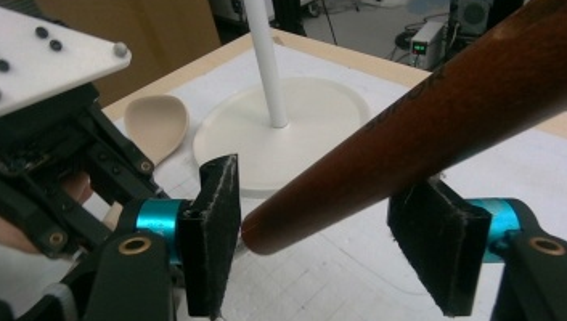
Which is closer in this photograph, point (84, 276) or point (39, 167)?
point (84, 276)

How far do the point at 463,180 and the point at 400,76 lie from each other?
20.8 centimetres

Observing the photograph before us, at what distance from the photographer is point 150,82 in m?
1.84

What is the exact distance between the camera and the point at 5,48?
0.13 meters

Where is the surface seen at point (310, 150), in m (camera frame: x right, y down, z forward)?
(0.029, -0.011, 0.367)

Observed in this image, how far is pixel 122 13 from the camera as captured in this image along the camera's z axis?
5.300 ft

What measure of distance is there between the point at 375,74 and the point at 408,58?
4.598ft

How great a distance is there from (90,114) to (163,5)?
1757mm

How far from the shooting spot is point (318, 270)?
0.27 meters

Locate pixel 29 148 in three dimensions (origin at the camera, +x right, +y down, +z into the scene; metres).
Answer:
(-0.122, -0.006, 0.165)

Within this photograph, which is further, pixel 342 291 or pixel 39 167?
pixel 342 291

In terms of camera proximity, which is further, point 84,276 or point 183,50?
point 183,50

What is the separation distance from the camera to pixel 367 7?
92.02 inches

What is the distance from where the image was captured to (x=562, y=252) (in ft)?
0.21

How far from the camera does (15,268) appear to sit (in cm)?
33.3

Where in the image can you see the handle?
(436, 97)

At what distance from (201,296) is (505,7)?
171.0 centimetres

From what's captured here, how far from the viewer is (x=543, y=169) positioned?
0.31 meters
